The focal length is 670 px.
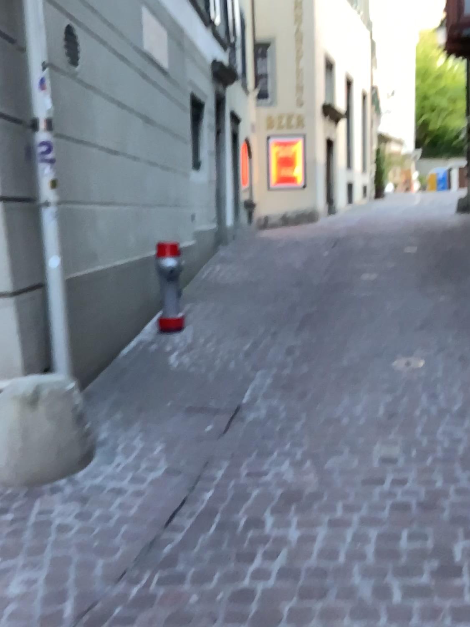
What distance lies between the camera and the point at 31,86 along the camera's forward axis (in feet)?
11.1

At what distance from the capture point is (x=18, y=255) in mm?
3335

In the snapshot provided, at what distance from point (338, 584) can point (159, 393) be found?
2.18 metres

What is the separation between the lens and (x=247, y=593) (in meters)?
2.24

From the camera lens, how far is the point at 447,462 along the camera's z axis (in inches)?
121

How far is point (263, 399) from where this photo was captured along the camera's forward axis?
4006 mm

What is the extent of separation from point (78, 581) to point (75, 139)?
9.17ft

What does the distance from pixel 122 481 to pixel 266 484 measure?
67 cm

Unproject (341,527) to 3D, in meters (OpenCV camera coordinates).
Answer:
(0.41, 0.82, 2.60)

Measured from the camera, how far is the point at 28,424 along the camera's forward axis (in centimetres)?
312

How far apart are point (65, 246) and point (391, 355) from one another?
226 centimetres

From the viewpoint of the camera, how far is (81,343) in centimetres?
431

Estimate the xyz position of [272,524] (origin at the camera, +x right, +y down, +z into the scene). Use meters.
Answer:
(0.15, 0.83, 2.67)

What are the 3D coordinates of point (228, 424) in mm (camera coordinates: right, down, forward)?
(-35, 609, 3711)

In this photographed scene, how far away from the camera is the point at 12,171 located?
333 cm

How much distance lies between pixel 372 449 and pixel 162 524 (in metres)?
1.09

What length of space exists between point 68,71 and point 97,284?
1.39 metres

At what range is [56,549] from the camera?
2.64 metres
